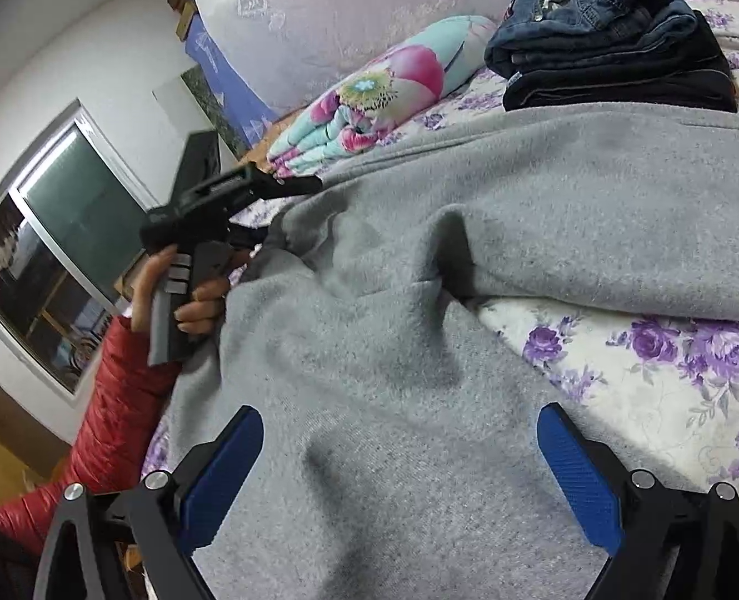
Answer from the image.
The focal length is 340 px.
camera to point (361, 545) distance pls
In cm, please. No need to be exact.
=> Around 10 cm.
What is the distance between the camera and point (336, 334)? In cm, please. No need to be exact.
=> 19 cm or so.
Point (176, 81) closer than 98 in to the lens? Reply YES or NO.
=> YES
